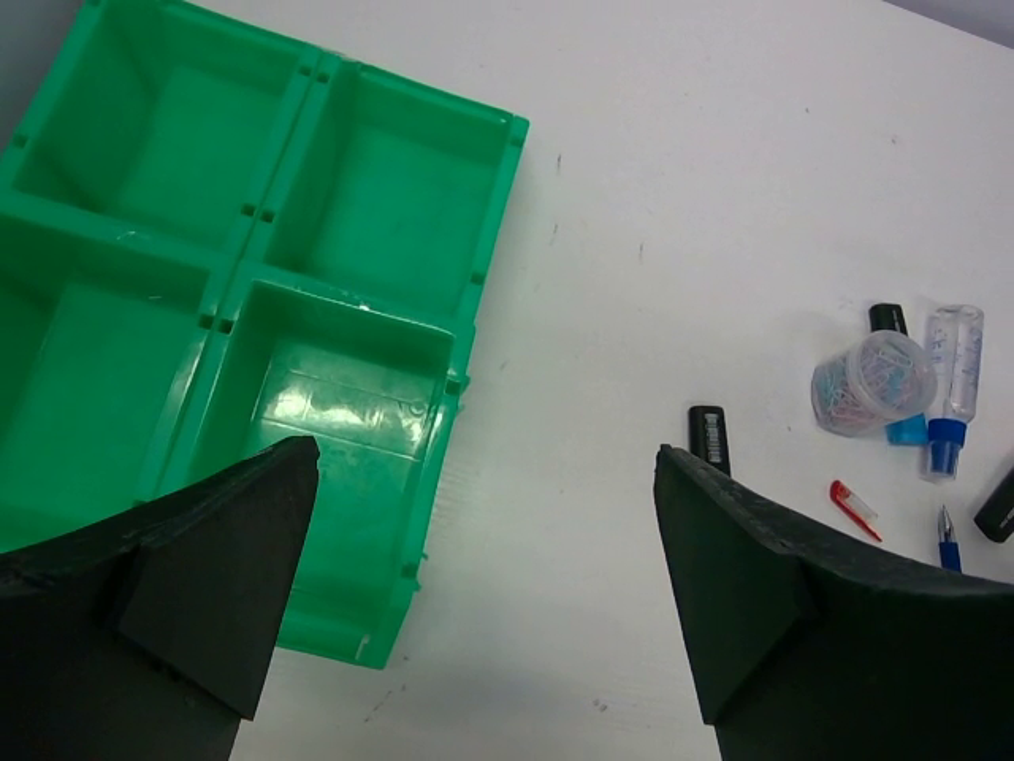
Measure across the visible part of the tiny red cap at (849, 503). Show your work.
Real size: about 5.2 cm
Edge pixels: (830, 484), (882, 536)
Apparent size = sqrt((882 - 830)^2 + (536 - 484)^2) = 74 px
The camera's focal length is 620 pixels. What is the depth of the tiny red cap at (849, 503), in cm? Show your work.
Depth = focal length * real size / apparent size = 620 * 5.2 / 74 = 43.6 cm
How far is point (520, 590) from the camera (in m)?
0.372
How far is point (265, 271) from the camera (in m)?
0.301
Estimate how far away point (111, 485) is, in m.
0.339
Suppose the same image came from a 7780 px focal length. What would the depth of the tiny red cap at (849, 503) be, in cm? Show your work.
Depth = focal length * real size / apparent size = 7780 * 5.2 / 74 = 546.7 cm
